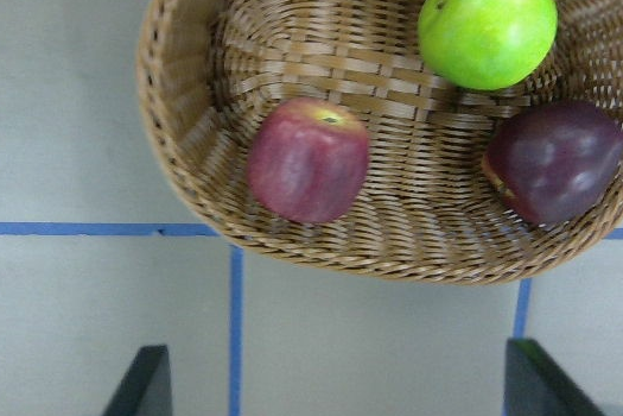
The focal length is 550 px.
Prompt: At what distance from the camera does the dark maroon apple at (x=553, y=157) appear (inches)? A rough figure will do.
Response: 14 in

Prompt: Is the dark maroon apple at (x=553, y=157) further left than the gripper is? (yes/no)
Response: no

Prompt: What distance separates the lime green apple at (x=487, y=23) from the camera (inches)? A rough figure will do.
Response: 13 in

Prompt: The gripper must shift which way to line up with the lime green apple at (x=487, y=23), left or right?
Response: right

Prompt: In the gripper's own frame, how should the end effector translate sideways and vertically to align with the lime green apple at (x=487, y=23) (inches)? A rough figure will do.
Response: right: 4 in, then up: 5 in

